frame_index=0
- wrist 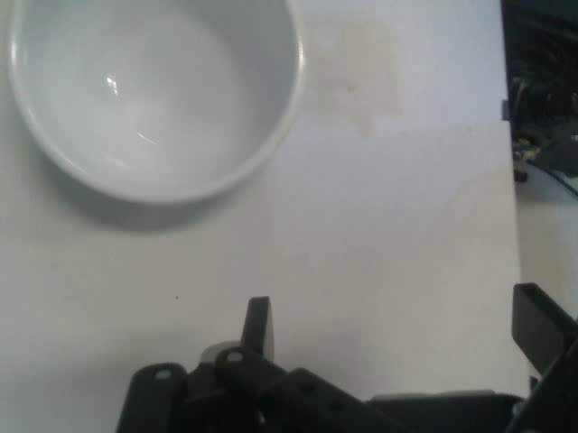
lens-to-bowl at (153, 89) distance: 33.9 cm
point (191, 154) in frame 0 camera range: 33.7 cm
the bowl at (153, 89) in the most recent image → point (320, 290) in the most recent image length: 16.4 cm
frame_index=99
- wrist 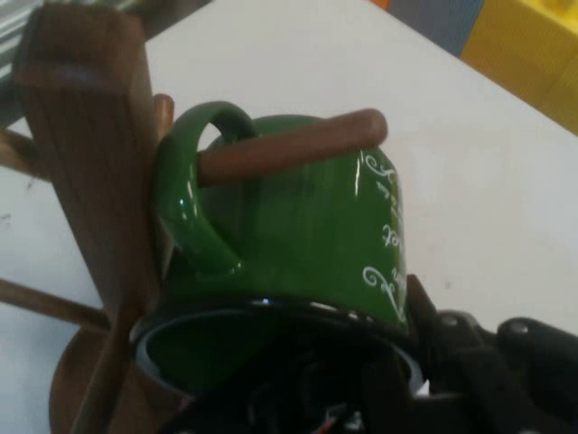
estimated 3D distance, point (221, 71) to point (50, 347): 29.0 cm
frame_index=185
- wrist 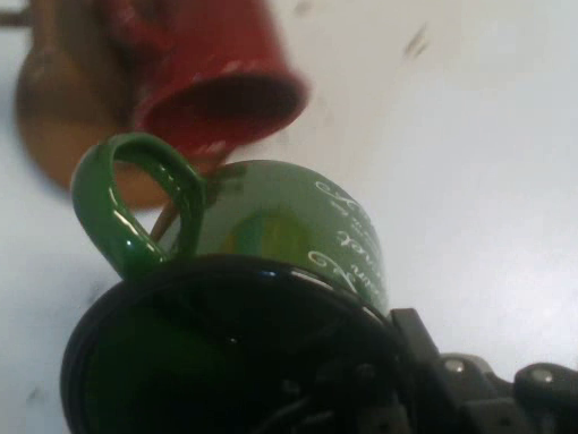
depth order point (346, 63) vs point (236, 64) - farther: point (346, 63)
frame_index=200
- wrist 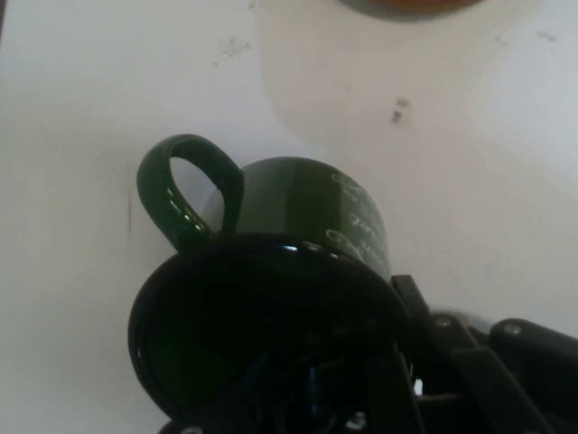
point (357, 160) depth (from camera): 34.9 cm
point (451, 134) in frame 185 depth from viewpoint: 46.4 cm
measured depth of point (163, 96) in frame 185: 33.8 cm
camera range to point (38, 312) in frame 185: 43.8 cm
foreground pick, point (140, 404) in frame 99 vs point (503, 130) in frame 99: point (140, 404) in frame 99
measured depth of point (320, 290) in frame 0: 35.4 cm
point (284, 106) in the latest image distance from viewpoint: 35.4 cm
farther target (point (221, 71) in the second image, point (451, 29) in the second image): point (451, 29) in the second image
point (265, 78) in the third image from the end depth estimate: 53.0 cm
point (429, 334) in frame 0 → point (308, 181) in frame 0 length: 12.8 cm
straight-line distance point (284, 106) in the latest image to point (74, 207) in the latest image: 17.1 cm
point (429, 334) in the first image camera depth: 35.9 cm
